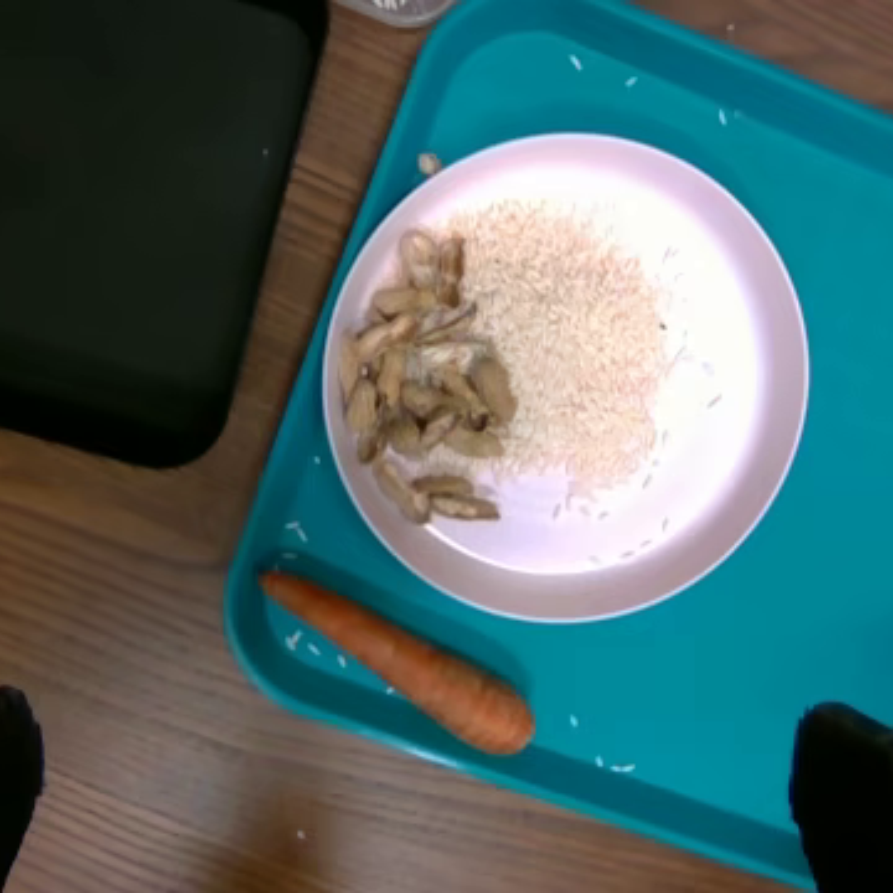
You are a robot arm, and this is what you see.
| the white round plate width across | 188 millimeters |
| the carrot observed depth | 320 millimeters |
